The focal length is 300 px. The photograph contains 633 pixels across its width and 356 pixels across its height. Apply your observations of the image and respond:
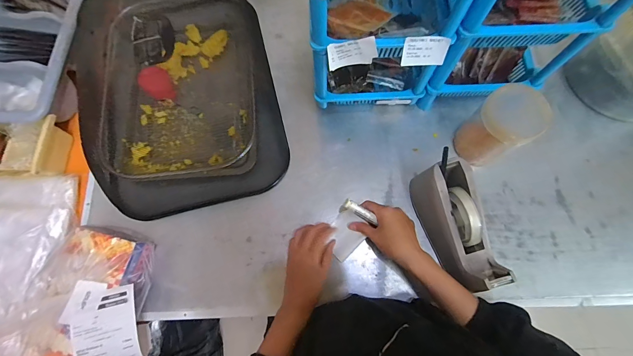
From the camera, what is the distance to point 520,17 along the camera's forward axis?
0.43m

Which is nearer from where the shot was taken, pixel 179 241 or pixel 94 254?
pixel 94 254

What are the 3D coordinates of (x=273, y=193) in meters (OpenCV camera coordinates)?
(-0.079, 0.030, 0.561)

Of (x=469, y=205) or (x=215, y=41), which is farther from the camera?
(x=215, y=41)

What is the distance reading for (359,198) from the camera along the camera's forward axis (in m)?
0.54

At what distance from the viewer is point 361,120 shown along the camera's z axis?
59.3 cm

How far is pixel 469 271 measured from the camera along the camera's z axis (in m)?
0.44

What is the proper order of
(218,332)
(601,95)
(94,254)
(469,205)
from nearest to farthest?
(469,205)
(94,254)
(601,95)
(218,332)

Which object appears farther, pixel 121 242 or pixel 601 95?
pixel 601 95

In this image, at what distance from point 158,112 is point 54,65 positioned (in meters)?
0.19

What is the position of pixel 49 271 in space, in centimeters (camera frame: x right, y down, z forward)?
(-41.2, 14.5, 46.6)

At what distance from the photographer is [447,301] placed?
16.26 inches

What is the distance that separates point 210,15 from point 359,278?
0.60 meters

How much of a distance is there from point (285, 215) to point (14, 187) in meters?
0.49

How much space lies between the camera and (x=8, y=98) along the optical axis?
0.60 metres

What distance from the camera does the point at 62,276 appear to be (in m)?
0.46

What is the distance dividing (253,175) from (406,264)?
1.010 feet

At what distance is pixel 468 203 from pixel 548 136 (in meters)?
0.27

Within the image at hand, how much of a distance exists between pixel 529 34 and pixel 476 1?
0.330ft

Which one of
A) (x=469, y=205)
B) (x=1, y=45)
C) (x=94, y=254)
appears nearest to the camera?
(x=469, y=205)

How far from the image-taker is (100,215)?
0.55 metres

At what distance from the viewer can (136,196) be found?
20.99 inches

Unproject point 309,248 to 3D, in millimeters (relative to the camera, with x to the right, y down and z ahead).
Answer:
(-11, 100, 432)
